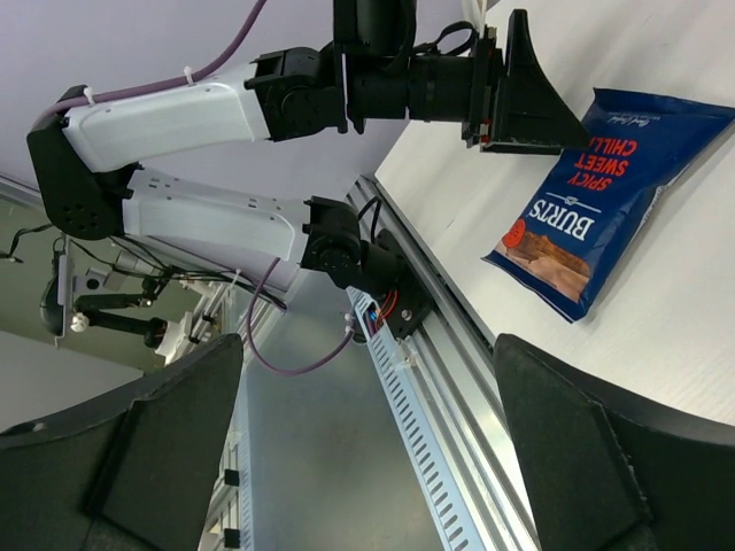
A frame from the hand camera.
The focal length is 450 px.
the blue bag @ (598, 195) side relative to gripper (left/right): right
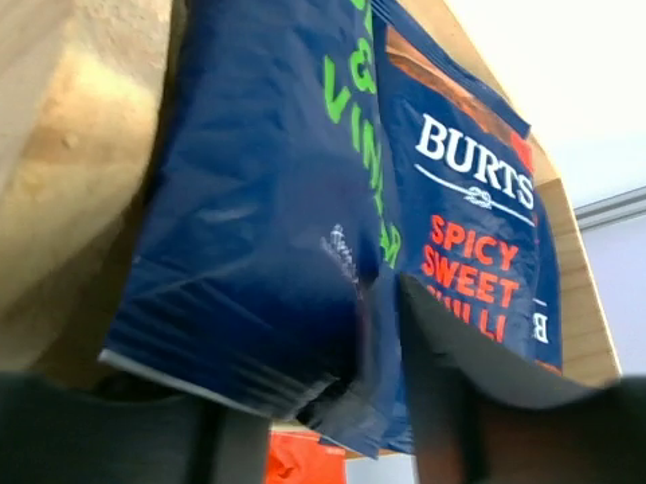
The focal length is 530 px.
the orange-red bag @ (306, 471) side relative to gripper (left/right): left
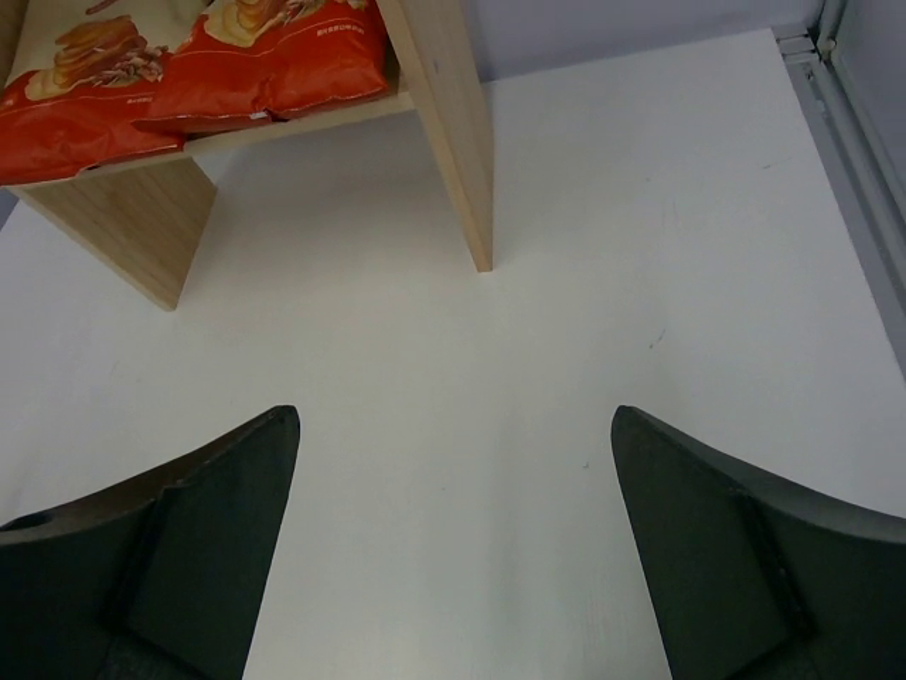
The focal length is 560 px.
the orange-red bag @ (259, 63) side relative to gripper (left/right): left
